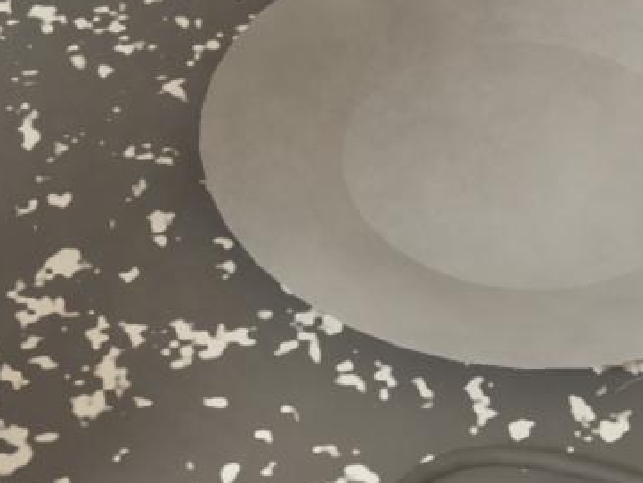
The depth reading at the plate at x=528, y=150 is 70.7 centimetres.
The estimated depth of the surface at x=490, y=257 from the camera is 67.2 centimetres.
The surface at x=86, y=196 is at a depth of 69.9 centimetres.
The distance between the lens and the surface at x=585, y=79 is 73.1 centimetres.
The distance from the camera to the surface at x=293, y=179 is 68.9 centimetres.
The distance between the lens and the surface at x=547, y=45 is 74.4 centimetres.
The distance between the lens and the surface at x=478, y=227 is 68.2 centimetres.
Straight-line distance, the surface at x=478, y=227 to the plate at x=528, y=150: 3.9 centimetres.
